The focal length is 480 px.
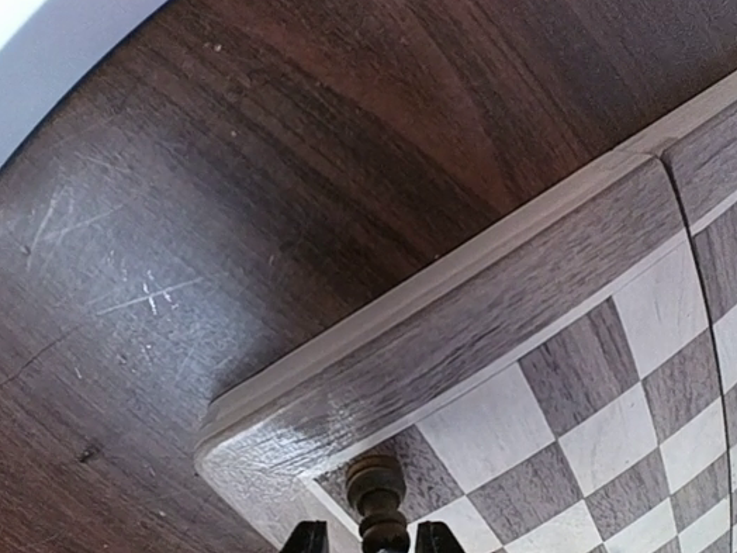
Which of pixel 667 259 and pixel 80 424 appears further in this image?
pixel 80 424

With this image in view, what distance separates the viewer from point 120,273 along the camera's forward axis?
4.68 inches

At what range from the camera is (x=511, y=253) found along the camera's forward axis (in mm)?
105

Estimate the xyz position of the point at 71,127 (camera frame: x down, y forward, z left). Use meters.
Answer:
(-0.040, 0.106, 0.079)

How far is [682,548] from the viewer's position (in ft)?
0.488

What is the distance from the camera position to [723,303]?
0.115 metres

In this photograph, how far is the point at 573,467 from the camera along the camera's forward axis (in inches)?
4.87

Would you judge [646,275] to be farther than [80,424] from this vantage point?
No

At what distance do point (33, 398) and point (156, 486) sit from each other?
0.051 m

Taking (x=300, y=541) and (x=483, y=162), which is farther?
(x=483, y=162)

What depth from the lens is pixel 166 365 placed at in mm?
127

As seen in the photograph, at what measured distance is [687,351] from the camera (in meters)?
0.118

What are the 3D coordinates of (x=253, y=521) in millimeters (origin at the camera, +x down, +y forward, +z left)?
(67, 117, 31)

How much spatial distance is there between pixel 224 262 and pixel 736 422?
180 millimetres

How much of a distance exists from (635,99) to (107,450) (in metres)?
0.199

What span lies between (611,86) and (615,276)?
58mm

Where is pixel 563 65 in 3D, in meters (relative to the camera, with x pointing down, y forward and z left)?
(-0.059, 0.117, -0.054)

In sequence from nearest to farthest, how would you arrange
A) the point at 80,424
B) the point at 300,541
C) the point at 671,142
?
1. the point at 300,541
2. the point at 671,142
3. the point at 80,424

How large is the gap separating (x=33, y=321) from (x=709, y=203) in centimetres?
19.6

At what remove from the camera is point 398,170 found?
0.121 m

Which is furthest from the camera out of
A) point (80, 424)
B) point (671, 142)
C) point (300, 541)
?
point (80, 424)

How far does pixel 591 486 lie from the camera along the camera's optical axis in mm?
127
